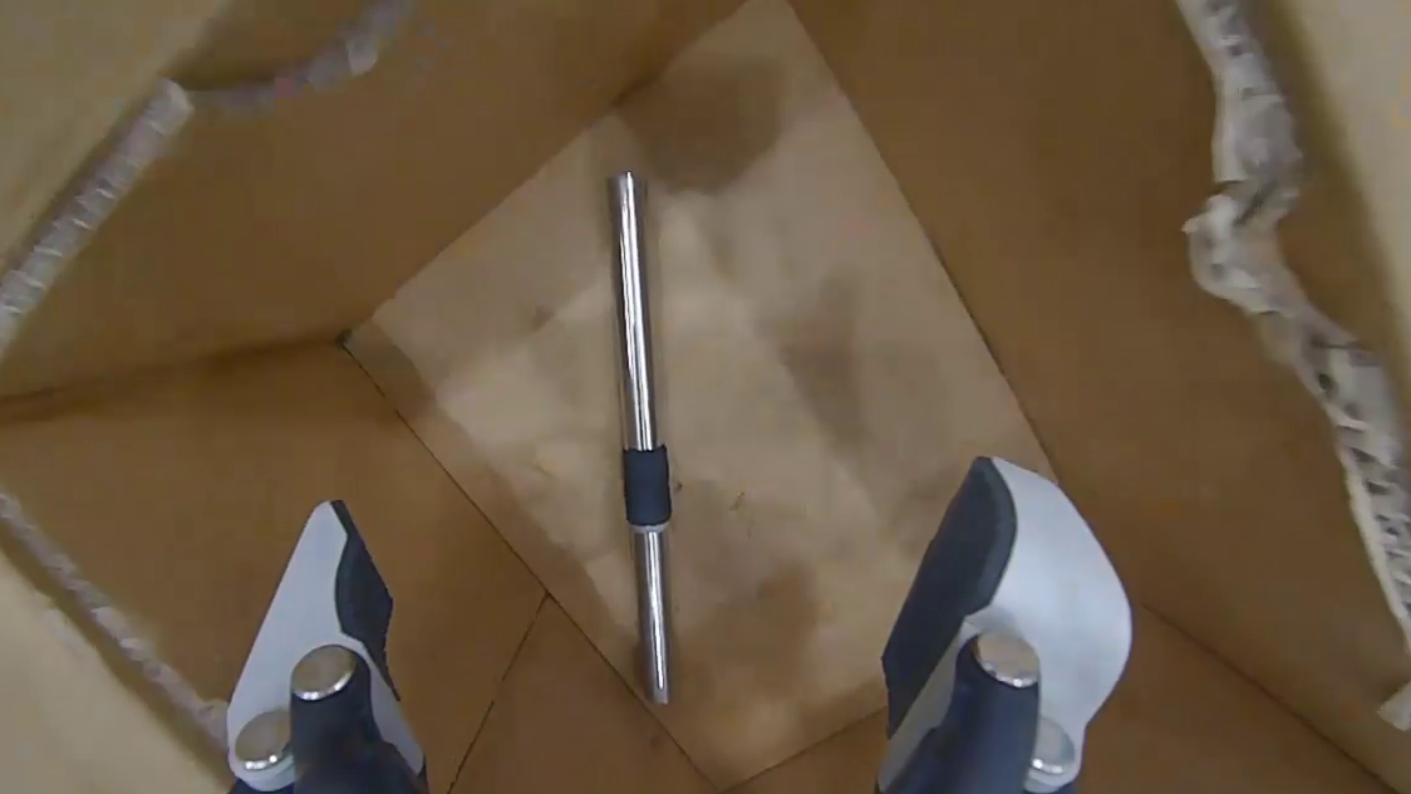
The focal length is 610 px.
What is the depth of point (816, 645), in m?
0.291
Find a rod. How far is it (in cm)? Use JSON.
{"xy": [634, 317], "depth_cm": 23.9}
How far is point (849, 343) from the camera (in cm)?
24.9
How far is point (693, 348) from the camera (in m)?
0.252
